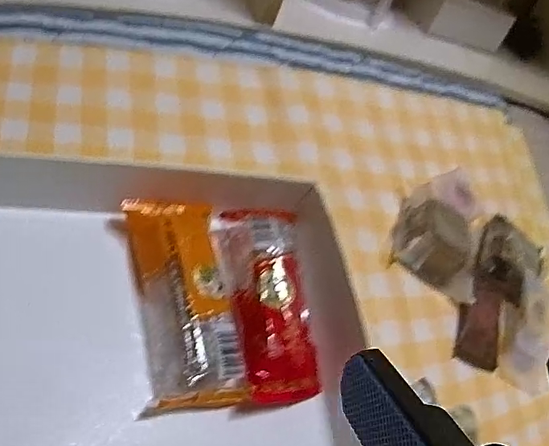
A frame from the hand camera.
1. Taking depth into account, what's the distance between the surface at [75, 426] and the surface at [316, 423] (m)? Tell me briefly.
0.151 metres or so.
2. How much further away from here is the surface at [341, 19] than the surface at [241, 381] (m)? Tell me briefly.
0.298 metres, approximately.
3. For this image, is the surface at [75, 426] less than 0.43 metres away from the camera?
yes
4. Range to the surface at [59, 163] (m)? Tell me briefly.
Around 0.261 metres.
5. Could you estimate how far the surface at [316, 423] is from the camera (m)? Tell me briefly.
It's about 0.304 metres away.
